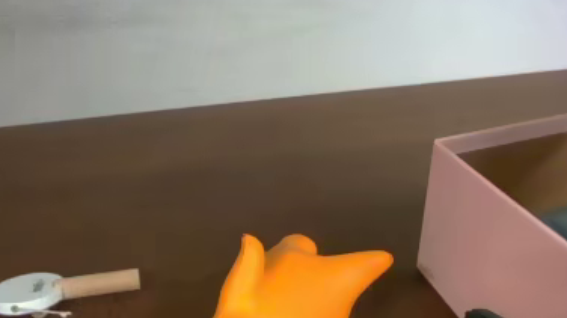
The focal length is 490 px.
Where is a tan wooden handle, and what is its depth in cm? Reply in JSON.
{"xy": [112, 282], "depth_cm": 34.1}
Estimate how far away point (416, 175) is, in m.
0.441
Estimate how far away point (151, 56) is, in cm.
58.8
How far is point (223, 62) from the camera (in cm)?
59.5
